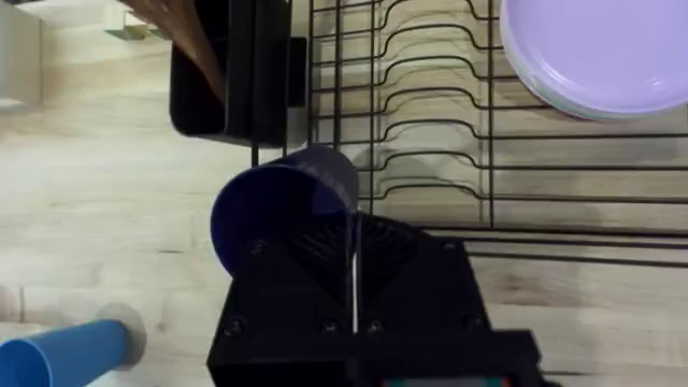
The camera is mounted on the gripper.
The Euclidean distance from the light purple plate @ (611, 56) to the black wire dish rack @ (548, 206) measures 13 centimeters.
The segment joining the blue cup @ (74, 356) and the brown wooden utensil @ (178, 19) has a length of 33 centimeters.
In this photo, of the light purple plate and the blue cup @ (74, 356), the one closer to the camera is the light purple plate.
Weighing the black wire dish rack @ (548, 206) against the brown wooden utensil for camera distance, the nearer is the brown wooden utensil.
